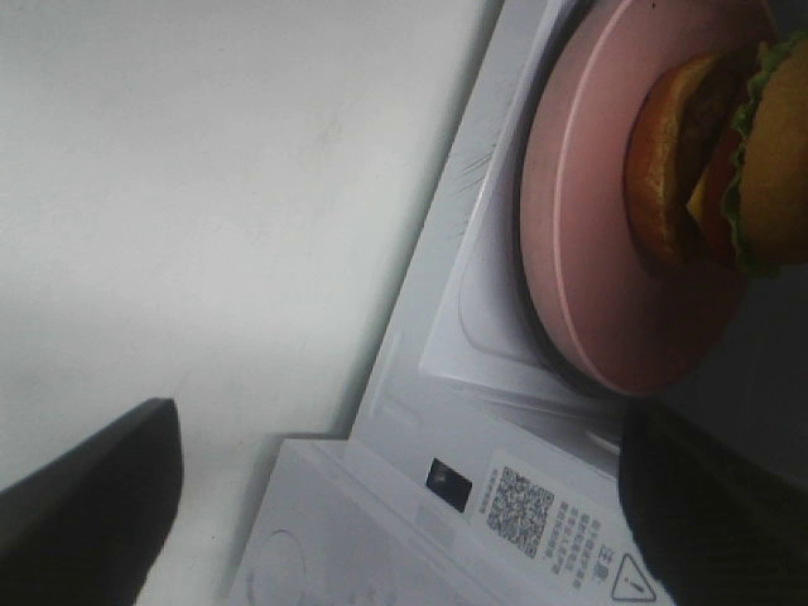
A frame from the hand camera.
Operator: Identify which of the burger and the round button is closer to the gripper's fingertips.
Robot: round button
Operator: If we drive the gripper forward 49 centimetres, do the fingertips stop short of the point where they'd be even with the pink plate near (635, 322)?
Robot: No.
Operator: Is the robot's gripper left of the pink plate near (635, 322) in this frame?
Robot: Yes.
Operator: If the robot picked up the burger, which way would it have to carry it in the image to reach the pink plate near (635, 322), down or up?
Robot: down
